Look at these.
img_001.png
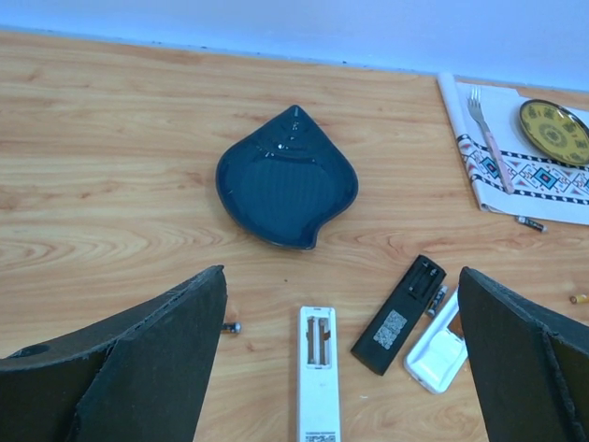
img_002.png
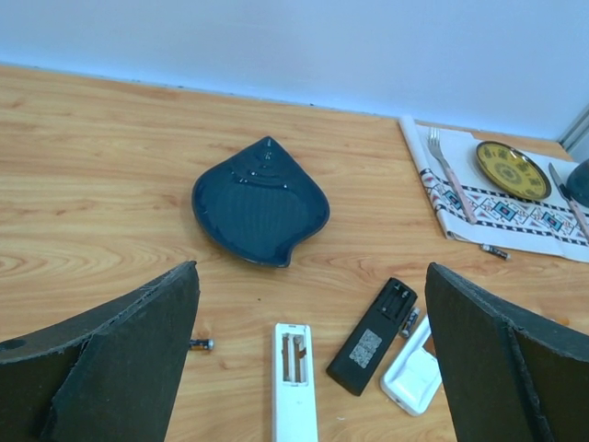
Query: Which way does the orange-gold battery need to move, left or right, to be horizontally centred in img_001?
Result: left
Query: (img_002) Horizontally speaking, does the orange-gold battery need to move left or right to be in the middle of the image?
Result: right
